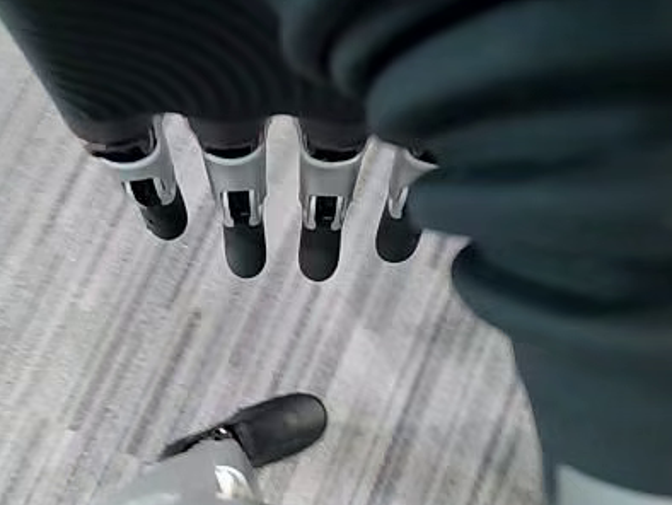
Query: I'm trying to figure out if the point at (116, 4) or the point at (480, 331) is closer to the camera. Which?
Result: The point at (116, 4).
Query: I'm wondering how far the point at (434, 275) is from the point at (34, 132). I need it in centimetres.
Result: Roughly 43.6cm.
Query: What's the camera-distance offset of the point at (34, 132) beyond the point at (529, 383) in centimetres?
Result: Roughly 47.7cm.
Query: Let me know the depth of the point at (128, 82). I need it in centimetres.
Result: Roughly 8.7cm.
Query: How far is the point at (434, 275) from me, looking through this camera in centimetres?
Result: Roughly 56.1cm.
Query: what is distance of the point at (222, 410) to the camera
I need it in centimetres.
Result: Roughly 49.2cm.
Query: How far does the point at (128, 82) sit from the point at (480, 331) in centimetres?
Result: Roughly 50.7cm.
